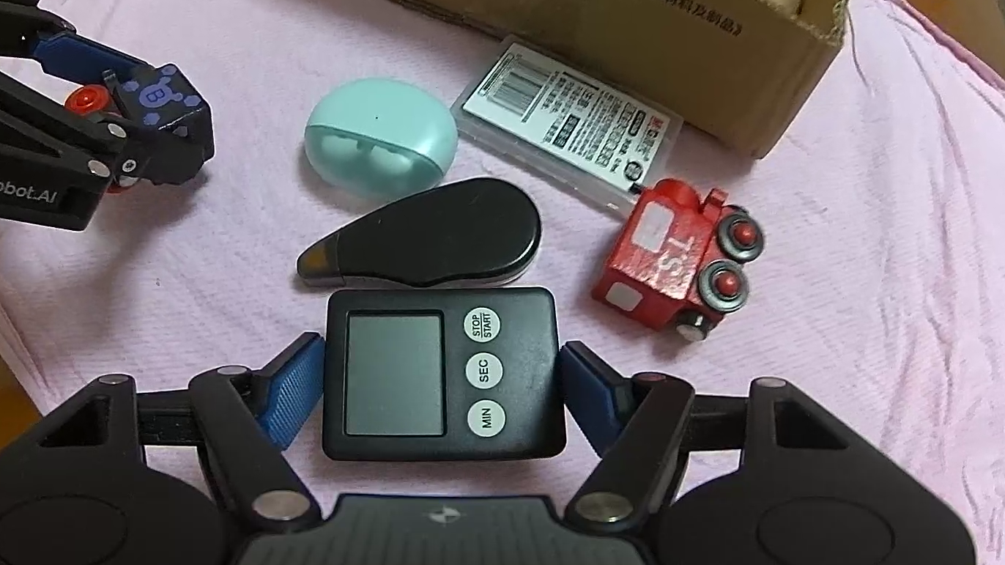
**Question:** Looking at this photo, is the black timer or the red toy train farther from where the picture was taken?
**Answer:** The red toy train.

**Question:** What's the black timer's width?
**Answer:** ~0.060m.

